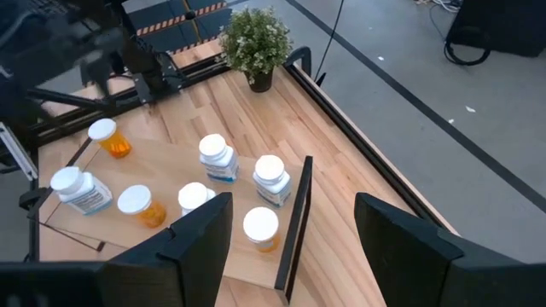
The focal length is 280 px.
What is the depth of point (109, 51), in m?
0.336
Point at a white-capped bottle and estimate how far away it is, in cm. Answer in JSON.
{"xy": [271, 177], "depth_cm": 36.9}
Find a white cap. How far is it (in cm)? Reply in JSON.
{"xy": [135, 197], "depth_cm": 38.7}
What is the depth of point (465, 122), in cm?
170.7
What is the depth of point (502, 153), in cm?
156.1
